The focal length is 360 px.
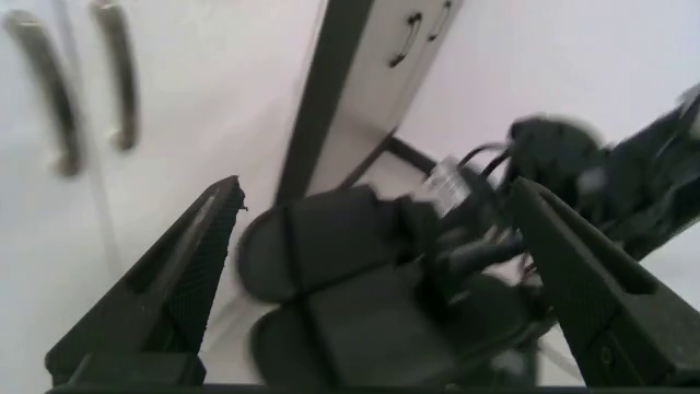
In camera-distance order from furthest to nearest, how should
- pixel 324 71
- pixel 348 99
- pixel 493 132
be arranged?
1. pixel 493 132
2. pixel 348 99
3. pixel 324 71

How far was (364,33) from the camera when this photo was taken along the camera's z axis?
1.619ft

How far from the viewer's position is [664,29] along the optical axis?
29.30 inches

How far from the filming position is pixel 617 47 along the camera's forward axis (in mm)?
790

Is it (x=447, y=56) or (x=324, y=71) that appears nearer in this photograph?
(x=324, y=71)

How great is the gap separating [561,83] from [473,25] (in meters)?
0.261

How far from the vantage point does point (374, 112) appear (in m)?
0.756

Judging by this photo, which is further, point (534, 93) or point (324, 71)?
point (534, 93)

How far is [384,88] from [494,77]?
0.378m

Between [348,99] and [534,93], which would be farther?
[534,93]

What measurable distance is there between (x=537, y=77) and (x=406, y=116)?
35.7cm

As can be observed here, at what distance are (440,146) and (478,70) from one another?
23.9 cm

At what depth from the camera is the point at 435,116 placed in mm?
1036

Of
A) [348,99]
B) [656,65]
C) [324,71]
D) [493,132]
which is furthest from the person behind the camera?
[493,132]

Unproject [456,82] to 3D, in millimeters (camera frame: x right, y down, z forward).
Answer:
(293, -320, 962)

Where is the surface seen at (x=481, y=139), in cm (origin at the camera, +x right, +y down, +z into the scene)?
(38.3, -17.6, 102.1)

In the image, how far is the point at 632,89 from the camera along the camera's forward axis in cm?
81.8

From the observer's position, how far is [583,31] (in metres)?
0.799

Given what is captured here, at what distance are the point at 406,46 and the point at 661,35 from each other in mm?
559

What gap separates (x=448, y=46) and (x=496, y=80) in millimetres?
151

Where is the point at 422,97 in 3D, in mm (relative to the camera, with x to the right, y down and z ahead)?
(213, -295, 1022)

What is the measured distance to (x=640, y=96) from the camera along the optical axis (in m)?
0.820

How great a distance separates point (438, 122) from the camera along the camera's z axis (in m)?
1.041
